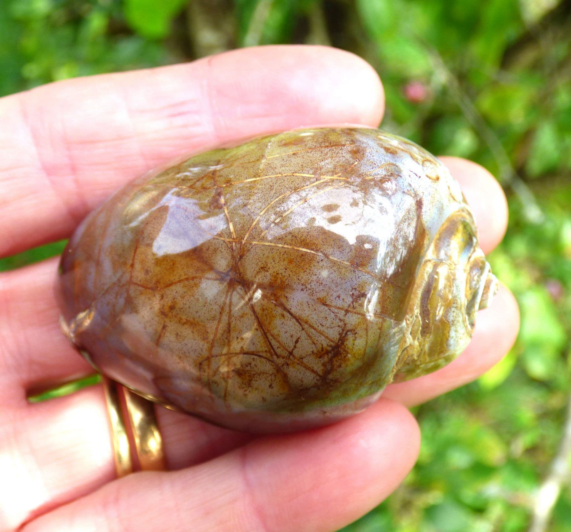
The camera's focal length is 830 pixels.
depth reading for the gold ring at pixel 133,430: 12.6 centimeters
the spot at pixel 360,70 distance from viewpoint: 12.8 centimeters
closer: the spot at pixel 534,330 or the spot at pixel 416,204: the spot at pixel 416,204
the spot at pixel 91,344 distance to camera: 11.3 centimeters
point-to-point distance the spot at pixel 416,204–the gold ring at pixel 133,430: 5.5 centimeters
